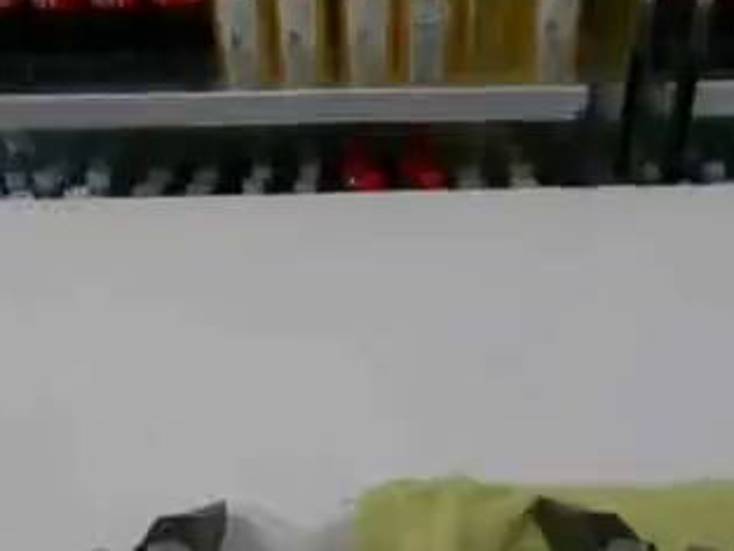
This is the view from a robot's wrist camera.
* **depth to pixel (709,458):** 25 centimetres
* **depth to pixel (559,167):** 108 centimetres
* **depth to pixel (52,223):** 41 centimetres
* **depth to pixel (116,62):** 93 centimetres
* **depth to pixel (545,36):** 92 centimetres
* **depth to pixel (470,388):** 28 centimetres
